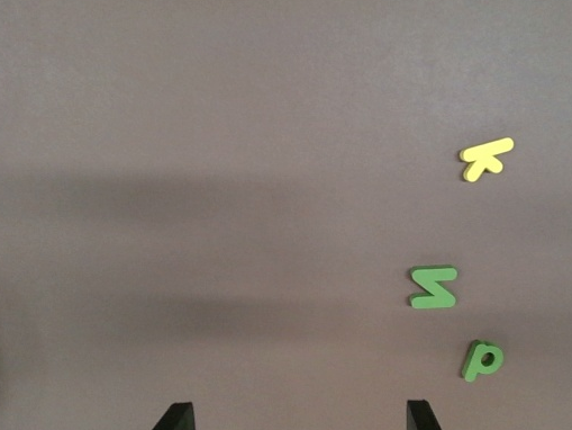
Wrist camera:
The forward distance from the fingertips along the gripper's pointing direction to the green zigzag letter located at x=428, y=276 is 14.3 cm.
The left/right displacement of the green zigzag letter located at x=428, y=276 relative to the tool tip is 8.1 cm to the right.
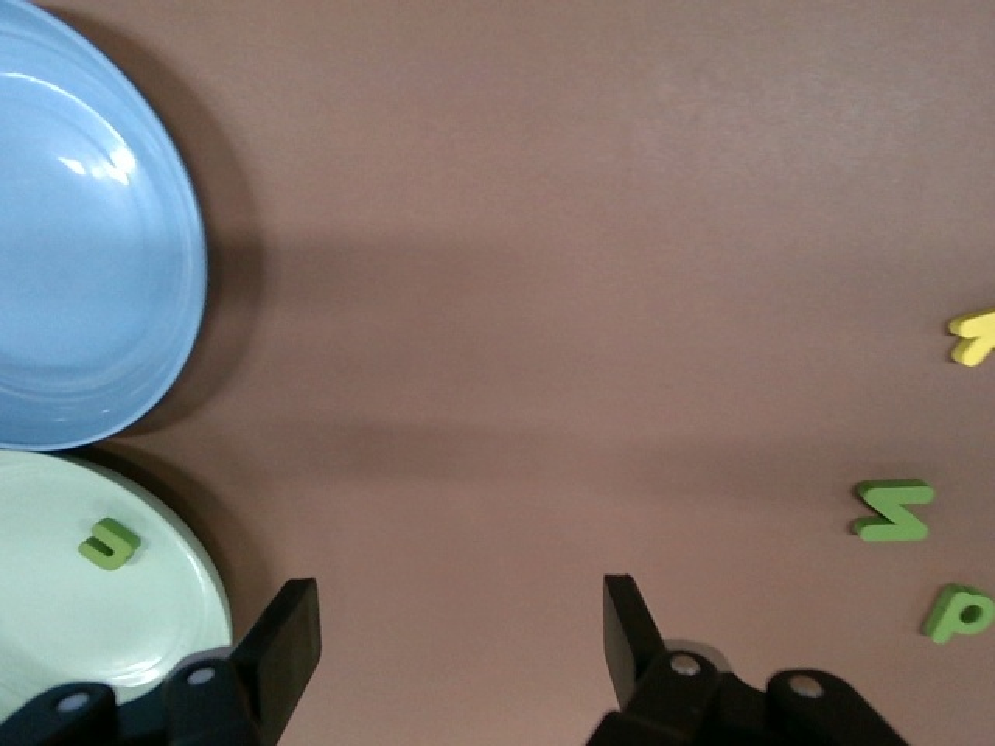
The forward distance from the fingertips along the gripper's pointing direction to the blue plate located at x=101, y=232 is 12.9 cm.
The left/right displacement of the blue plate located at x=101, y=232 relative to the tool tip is 17.4 cm to the left.
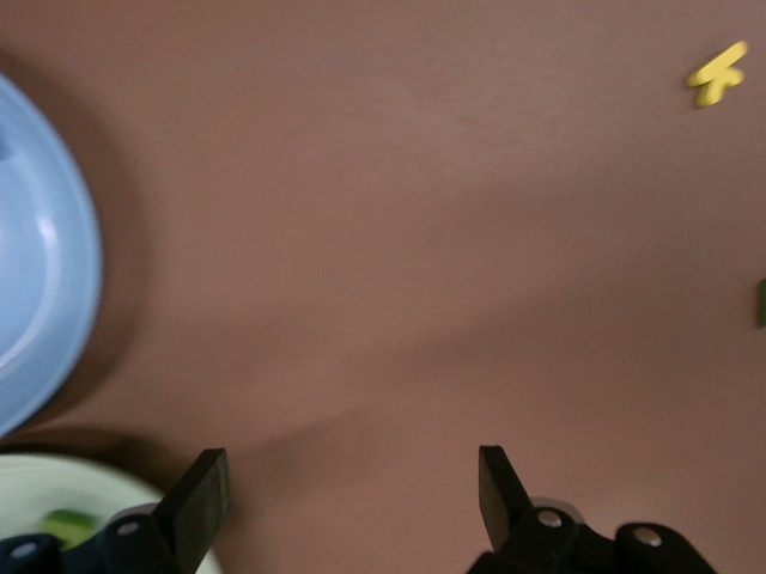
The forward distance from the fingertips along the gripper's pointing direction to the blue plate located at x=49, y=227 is 7.3 cm.
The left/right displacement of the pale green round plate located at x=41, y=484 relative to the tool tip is 16.6 cm to the left.
